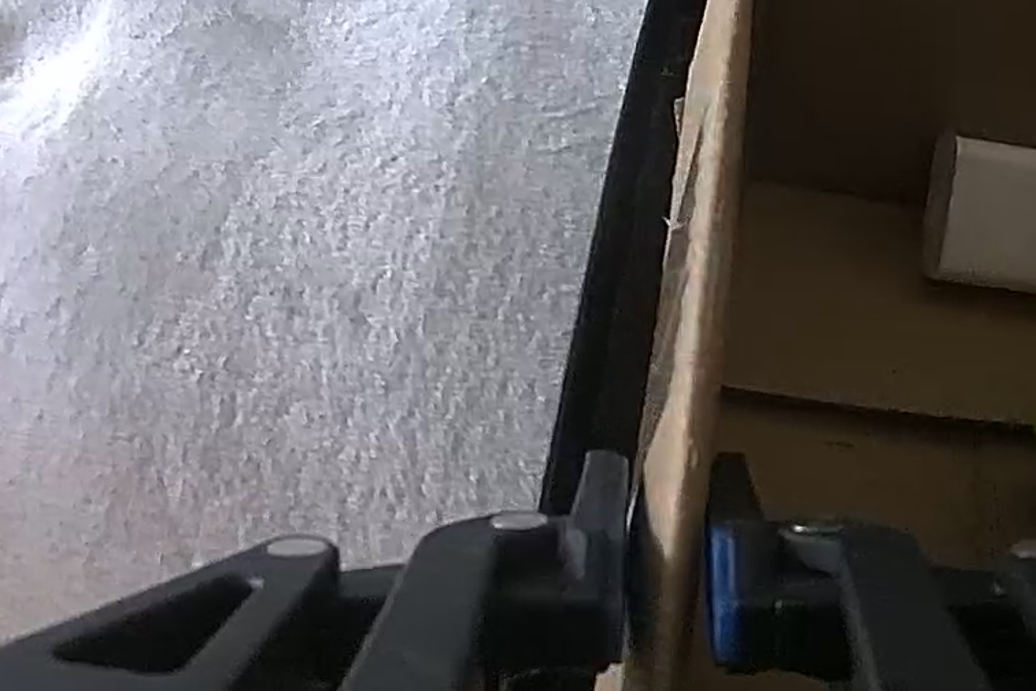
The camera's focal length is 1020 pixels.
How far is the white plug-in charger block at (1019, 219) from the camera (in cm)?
25.2
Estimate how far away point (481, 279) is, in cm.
26.4
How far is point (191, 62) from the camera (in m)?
0.321
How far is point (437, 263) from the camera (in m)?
0.266
